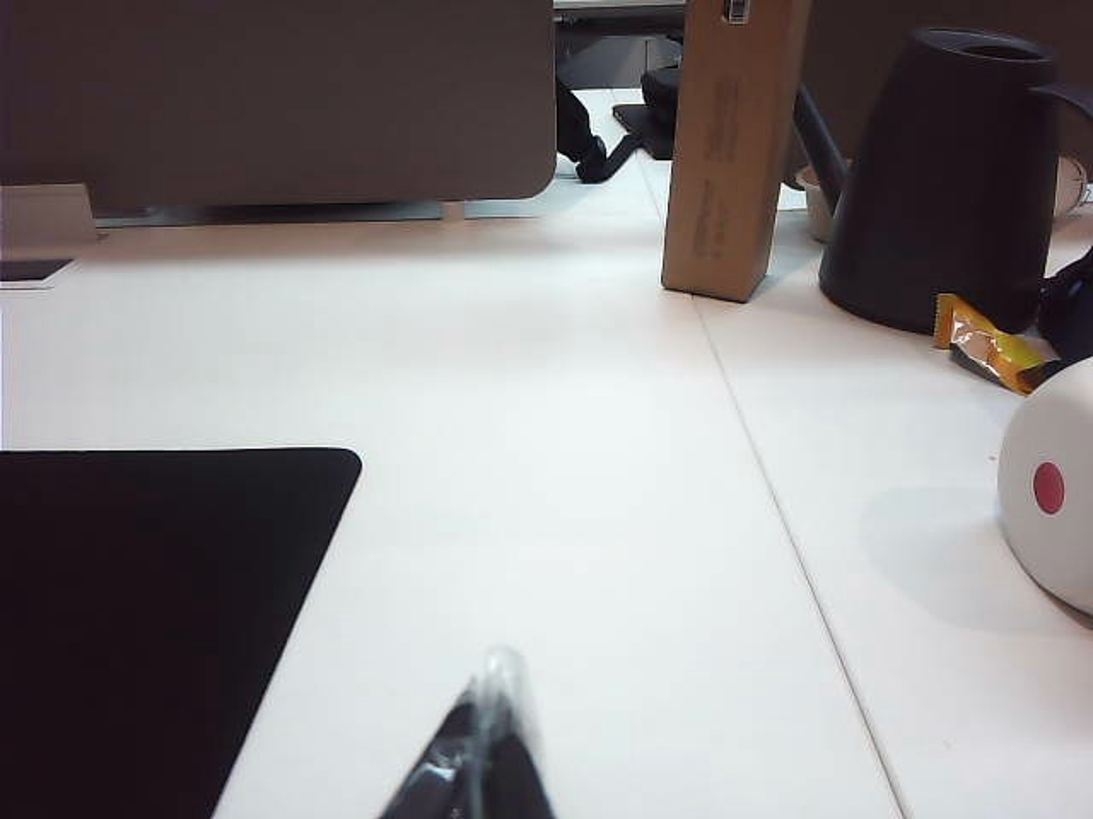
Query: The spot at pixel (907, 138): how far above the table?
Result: 11.6 centimeters
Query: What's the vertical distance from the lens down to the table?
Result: 22.4 centimeters
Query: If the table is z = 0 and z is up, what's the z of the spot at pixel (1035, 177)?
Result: 9.9 centimeters
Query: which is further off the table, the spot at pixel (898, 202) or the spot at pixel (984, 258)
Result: the spot at pixel (898, 202)
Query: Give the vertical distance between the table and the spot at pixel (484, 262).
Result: 0.0 centimeters
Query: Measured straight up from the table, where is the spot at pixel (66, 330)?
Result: 0.0 centimeters
